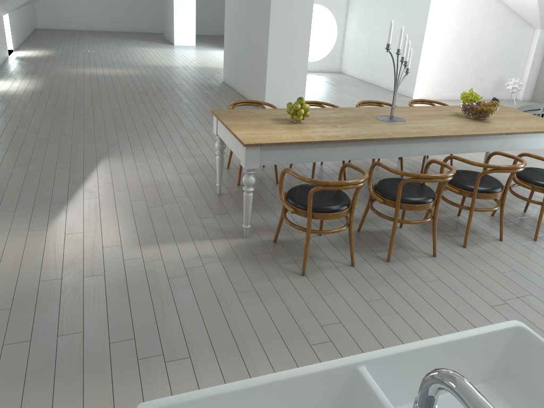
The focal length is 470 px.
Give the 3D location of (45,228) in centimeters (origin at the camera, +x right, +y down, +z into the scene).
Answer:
(-175, 30, 365)

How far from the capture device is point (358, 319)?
9.40ft

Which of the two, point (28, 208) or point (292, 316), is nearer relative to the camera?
point (292, 316)

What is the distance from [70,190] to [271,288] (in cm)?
229

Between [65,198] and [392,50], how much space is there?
805 cm

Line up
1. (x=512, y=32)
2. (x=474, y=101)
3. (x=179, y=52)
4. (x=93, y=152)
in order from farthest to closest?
(x=179, y=52) → (x=512, y=32) → (x=93, y=152) → (x=474, y=101)

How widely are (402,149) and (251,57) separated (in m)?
4.87

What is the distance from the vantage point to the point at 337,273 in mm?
3328

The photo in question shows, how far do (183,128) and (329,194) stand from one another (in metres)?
3.57

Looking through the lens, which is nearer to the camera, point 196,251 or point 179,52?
point 196,251

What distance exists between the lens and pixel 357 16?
37.3 feet

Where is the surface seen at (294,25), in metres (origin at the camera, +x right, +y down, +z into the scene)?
(0.35, -2.55, 7.33)

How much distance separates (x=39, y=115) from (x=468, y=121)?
18.2 feet

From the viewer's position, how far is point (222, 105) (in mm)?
7893

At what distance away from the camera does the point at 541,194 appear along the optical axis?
5050 millimetres

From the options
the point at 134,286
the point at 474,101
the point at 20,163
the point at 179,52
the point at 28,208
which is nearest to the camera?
the point at 134,286

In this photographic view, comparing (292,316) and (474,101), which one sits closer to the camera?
(292,316)

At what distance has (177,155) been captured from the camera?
542 cm

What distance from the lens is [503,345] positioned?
4.13 ft

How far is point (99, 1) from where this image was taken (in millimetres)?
17739

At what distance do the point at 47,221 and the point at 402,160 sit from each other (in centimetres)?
358

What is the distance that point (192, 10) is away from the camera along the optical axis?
1514 cm

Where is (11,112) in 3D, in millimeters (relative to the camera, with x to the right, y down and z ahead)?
(-3655, -1080, 6604)
